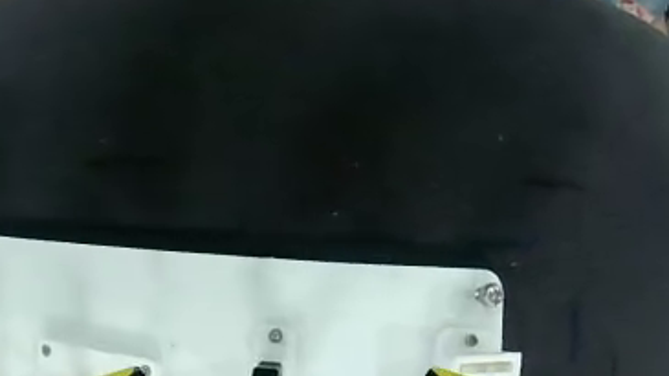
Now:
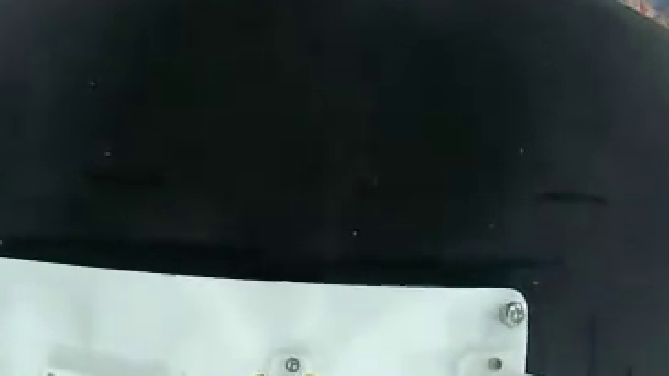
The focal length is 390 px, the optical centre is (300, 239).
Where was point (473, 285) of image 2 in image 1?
[452, 265]
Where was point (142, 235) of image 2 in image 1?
[137, 215]
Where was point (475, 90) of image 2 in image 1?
[455, 84]
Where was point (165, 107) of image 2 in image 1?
[163, 98]
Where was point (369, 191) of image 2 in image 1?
[351, 175]
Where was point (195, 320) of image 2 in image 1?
[185, 293]
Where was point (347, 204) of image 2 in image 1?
[330, 187]
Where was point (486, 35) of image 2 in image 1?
[468, 33]
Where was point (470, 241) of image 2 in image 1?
[448, 223]
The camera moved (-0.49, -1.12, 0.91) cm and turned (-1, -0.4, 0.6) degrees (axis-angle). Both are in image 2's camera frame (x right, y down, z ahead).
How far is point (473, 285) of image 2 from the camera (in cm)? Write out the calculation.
Same point in image 1: (452, 265)
Lens distortion: too large to triangulate
Estimated depth ≈ 14.5 cm
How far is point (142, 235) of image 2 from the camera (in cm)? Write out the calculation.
Same point in image 1: (137, 215)
Lens distortion: too large to triangulate
Estimated depth ≈ 15.2 cm
